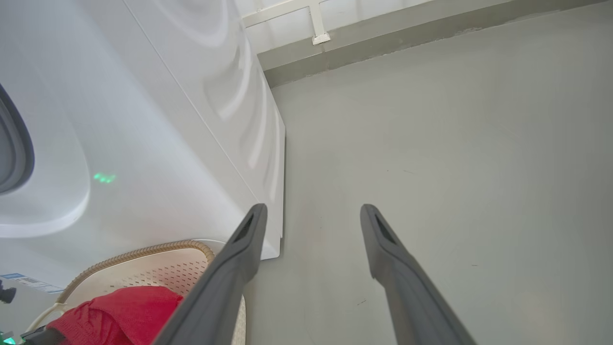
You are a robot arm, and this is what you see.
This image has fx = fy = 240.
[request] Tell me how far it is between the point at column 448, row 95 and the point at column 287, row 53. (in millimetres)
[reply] approx 685 mm
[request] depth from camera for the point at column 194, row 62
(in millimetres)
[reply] The depth is 292 mm.
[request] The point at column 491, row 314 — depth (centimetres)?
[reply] Approximately 29.5 cm.
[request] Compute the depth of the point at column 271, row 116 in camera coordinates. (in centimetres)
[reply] Close to 61.4 cm.
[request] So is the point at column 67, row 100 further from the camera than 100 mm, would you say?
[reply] Yes.
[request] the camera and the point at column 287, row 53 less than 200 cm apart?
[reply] Yes.
